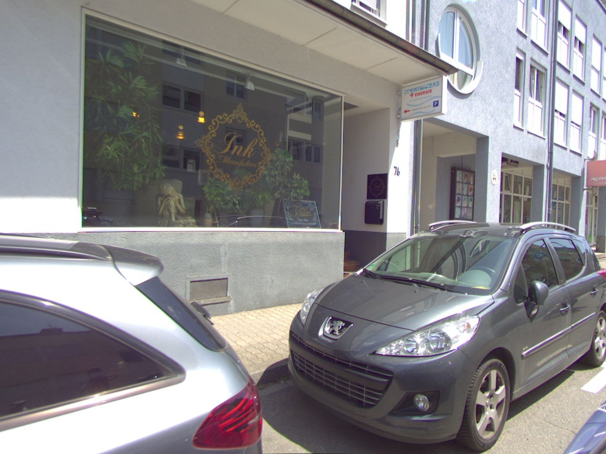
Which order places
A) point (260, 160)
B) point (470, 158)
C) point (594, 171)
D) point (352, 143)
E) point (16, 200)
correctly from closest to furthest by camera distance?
point (16, 200) < point (260, 160) < point (352, 143) < point (470, 158) < point (594, 171)

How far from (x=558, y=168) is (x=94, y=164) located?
1531 cm

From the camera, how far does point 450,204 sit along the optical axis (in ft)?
39.5

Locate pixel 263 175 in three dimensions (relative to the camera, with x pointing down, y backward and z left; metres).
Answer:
(-0.77, -5.82, 0.61)

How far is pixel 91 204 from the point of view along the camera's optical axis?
15.2ft

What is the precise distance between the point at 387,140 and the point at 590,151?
43.1 feet

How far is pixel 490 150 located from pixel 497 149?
1.31ft

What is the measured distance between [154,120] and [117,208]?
114 cm

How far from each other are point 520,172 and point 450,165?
491 cm

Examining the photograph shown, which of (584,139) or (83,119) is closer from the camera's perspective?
(83,119)

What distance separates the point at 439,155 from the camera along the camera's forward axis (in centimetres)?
1156

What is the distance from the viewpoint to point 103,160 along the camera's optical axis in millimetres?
4404

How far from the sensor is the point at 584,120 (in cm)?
1497

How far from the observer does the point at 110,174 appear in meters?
4.57

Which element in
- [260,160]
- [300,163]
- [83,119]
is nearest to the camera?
[83,119]

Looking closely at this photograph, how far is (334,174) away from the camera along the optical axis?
27.6 feet

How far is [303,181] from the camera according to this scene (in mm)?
6196

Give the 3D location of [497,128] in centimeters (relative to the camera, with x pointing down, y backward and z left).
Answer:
(-261, -1029, -537)

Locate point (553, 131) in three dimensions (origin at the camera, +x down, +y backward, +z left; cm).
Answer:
(-314, -1273, -857)

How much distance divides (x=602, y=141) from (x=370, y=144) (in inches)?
586

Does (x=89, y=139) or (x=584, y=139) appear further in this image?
(x=584, y=139)

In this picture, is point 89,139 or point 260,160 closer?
point 89,139

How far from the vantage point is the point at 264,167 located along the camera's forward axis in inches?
227
